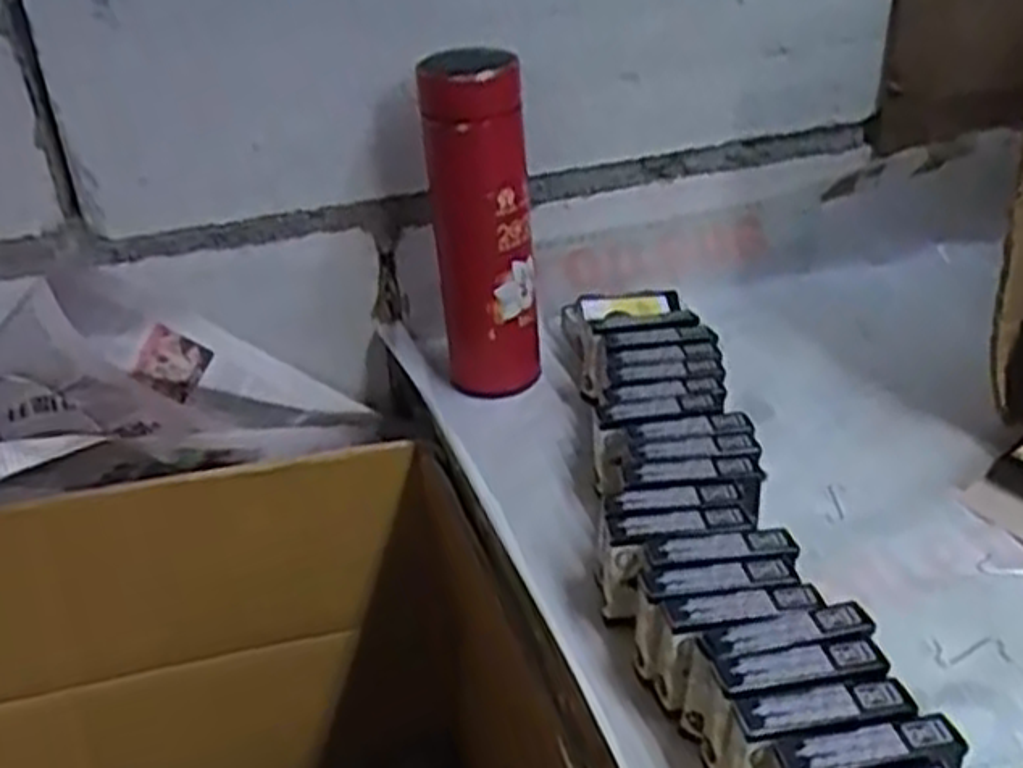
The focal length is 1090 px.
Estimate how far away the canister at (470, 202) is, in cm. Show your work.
Endpoints: (465, 47), (491, 397)
Real size ≈ 23.2 cm
Size in the image = √((491 − 465)² + (397 − 47)²) = 351 px
Depth = focal length × real size ÷ size in the image = 1090 × 23.2 ÷ 351 = 72.0 cm
